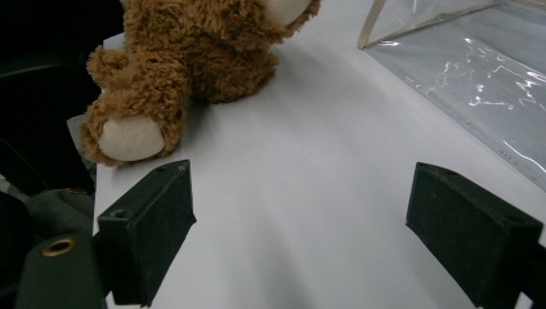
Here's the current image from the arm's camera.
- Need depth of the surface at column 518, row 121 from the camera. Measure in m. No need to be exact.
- Estimated at 0.21m.
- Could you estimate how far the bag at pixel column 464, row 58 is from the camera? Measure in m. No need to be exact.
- About 0.28m.
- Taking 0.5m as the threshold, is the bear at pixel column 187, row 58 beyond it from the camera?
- no
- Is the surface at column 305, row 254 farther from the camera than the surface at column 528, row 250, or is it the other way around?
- The surface at column 305, row 254 is deeper.
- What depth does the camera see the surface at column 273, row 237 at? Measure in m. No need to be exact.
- 0.18m.
